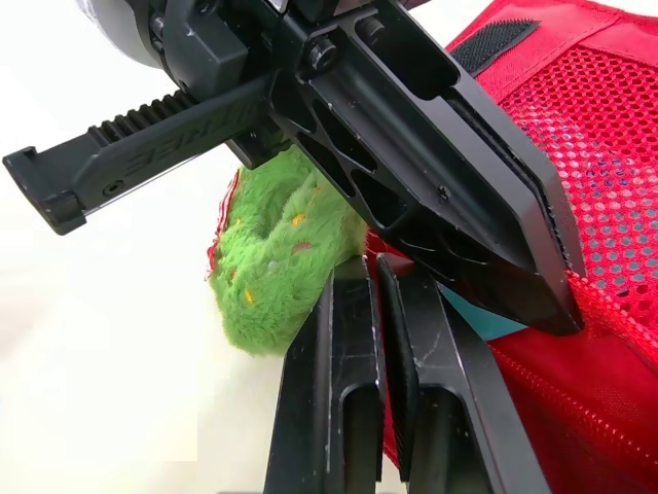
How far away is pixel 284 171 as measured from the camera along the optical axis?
0.409 ft

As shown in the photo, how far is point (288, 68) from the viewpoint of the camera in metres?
0.08

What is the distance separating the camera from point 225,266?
0.11 meters

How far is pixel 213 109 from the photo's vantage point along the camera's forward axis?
0.08 meters

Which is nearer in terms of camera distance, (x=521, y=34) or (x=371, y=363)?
(x=371, y=363)

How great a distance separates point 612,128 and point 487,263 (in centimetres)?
9.3

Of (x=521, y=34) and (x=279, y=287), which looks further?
(x=521, y=34)

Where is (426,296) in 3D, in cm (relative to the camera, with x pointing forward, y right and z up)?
(7.5, 1.8, -1.0)

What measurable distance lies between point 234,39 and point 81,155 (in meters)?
0.04

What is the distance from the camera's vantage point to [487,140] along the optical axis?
0.08 meters

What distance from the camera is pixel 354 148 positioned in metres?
0.08

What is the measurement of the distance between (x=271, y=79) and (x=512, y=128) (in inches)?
1.96

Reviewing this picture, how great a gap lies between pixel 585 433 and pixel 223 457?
96 millimetres

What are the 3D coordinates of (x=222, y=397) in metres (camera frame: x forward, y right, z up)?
(0.127, -0.034, -0.048)

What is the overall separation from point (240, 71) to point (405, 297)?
0.184 ft

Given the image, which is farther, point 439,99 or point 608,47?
point 608,47

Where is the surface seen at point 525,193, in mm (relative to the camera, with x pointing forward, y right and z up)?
(71, 35, 9)

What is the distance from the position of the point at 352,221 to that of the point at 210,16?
52mm

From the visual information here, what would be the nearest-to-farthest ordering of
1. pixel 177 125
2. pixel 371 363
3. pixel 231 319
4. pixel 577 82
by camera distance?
pixel 371 363
pixel 177 125
pixel 231 319
pixel 577 82

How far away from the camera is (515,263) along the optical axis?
70 millimetres

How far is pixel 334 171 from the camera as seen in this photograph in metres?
0.09

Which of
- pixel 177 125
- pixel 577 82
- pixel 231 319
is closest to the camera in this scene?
pixel 177 125

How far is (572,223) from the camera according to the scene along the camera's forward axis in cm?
8.0
